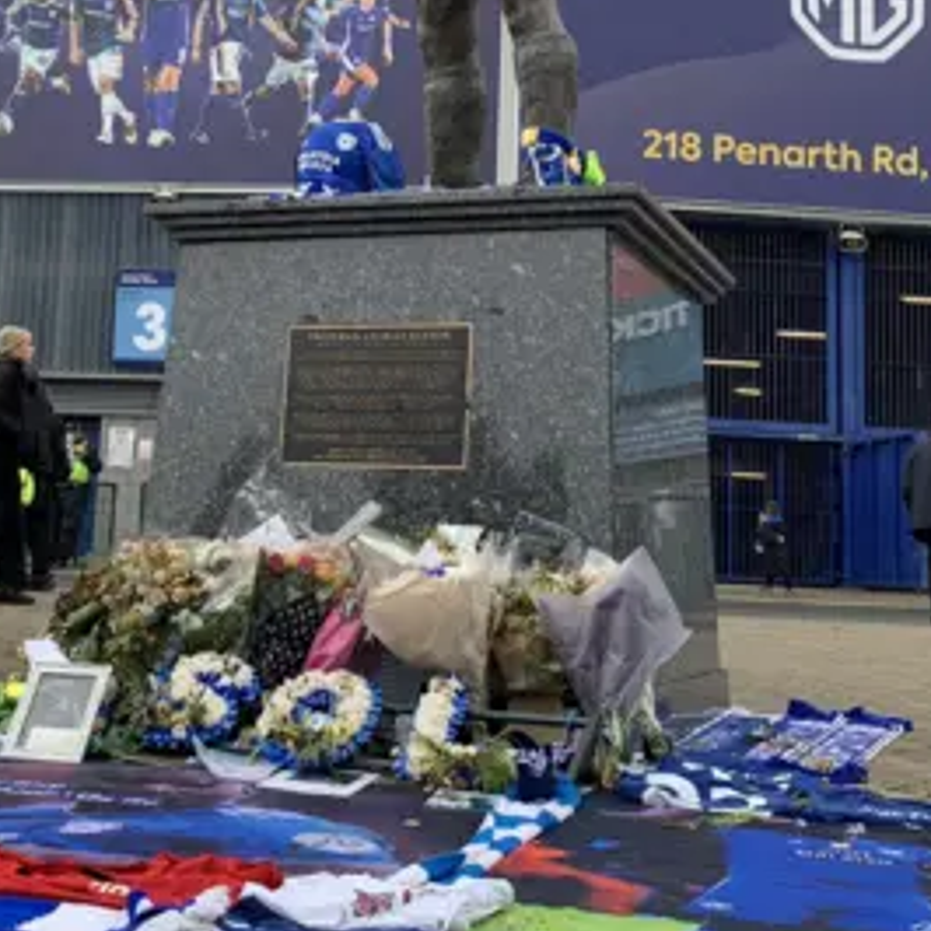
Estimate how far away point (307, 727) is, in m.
3.957
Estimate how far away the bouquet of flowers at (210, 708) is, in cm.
415.2
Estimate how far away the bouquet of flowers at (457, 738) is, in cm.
378.7
